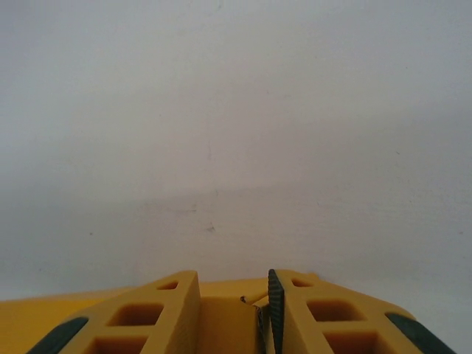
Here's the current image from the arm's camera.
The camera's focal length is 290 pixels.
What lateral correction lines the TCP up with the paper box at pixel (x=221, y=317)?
left by 0.6 centimeters
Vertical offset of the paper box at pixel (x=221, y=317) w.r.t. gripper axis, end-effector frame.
down by 0.2 centimeters
